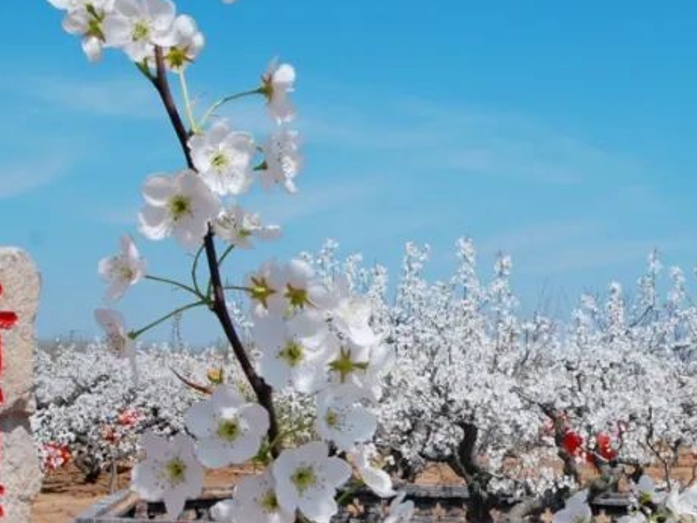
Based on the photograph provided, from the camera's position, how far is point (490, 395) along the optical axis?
11.6m

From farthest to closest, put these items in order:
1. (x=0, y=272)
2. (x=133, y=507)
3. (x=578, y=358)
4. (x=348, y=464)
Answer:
(x=578, y=358)
(x=133, y=507)
(x=0, y=272)
(x=348, y=464)

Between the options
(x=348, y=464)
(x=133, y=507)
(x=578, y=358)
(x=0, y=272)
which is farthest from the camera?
(x=578, y=358)

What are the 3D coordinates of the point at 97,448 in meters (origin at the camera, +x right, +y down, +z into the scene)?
(-4.24, 3.22, 18.18)

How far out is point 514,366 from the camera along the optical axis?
14.0 metres

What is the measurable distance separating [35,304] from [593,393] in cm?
775

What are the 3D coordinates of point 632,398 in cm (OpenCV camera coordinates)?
(329, 158, 1171)

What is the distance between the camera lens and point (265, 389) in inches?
44.6

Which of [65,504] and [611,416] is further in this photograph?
[65,504]

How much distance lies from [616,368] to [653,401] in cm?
186

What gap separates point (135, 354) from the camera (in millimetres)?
1304

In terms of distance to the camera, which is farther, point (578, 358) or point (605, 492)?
point (578, 358)

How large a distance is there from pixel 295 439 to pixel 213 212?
0.87ft

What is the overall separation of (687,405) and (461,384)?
3.78 meters

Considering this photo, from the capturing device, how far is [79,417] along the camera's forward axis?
18.3 m

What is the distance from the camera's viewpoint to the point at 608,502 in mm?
10918

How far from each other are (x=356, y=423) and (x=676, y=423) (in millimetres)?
12062

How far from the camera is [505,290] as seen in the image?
55.4 feet

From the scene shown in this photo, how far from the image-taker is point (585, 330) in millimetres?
16621

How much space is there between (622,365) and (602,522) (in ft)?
38.8

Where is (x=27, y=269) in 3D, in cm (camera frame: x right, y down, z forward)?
(-186, 7, 645)

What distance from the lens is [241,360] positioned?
1.10m

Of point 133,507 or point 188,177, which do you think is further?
point 133,507
